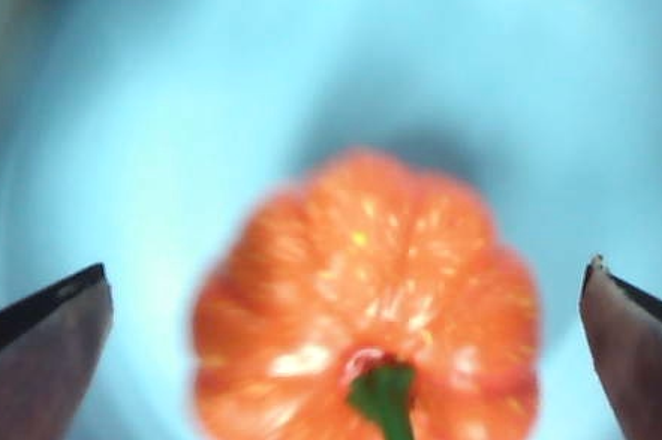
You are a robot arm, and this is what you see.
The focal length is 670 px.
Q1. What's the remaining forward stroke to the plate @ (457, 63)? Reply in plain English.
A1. Moving straight along its axis, the tool tip reaches the level of the plate @ (457, 63) after 6.9 centimeters.

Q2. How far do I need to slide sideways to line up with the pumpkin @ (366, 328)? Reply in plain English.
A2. For the fingers to line up with the pumpkin @ (366, 328), the hand should shift 0.3 centimeters to the right.

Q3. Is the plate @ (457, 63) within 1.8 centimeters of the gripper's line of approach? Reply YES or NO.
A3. NO

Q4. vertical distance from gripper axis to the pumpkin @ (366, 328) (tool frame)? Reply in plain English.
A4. In the gripper's frame, the pumpkin @ (366, 328)'s up/down displacement from the approach line is 0.8 centimeters down.

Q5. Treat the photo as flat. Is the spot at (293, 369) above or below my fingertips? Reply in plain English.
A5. In the photo, the spot at (293, 369) is below the fingertips.

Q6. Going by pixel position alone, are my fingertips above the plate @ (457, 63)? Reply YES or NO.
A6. NO.

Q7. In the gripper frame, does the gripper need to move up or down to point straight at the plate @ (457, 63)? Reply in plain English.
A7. For pointing at the plate @ (457, 63), the required vertical shift in the end effector's frame is up.

